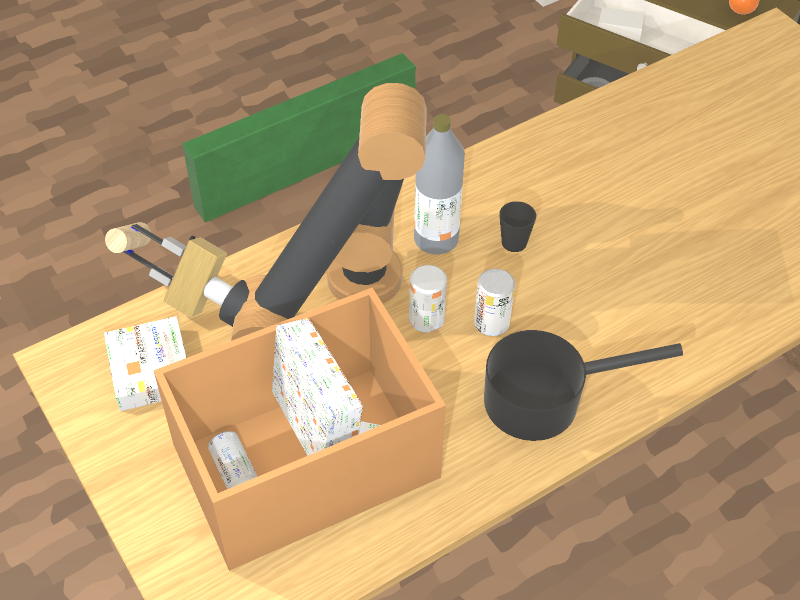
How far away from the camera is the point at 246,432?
201.1 cm

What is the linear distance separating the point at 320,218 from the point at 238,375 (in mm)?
296

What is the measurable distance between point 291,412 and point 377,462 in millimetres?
178

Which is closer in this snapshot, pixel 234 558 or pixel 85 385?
pixel 234 558

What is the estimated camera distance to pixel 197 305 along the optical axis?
2.119 m

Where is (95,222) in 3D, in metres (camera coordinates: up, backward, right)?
(0.229, -3.450, -0.899)

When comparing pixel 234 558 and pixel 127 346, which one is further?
pixel 127 346

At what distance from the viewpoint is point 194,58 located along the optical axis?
3916 mm

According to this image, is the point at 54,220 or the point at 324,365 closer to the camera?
the point at 324,365

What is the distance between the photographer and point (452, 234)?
224.2 cm

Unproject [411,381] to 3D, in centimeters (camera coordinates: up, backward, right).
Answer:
(-13.1, -187.5, 1.8)

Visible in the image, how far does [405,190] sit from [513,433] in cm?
61.4

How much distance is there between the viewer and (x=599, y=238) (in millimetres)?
2301

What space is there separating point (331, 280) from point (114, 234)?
40.3cm

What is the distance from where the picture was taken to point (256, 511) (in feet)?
5.767

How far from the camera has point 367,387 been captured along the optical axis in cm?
207.2

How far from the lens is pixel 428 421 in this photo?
180.2 centimetres
